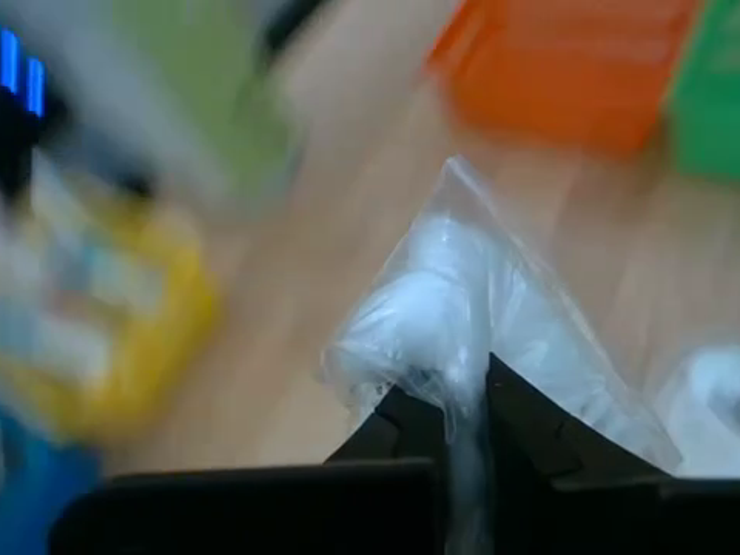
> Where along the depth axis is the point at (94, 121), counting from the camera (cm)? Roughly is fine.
approx. 30 centimeters
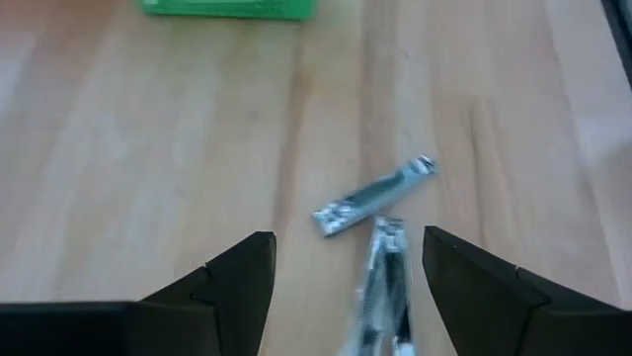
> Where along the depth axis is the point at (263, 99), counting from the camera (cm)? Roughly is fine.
approx. 22 centimeters
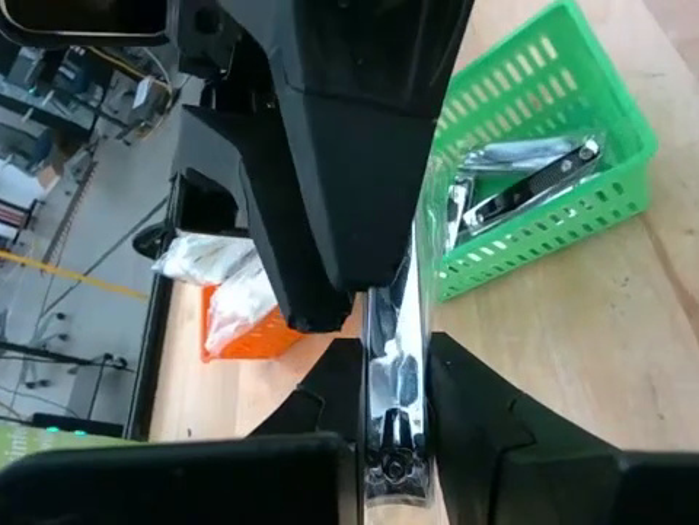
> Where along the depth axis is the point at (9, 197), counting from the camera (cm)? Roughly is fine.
approx. 421 centimeters
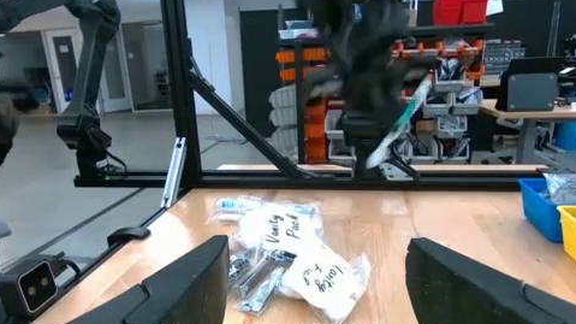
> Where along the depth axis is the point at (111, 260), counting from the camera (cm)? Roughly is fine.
approx. 50 centimeters
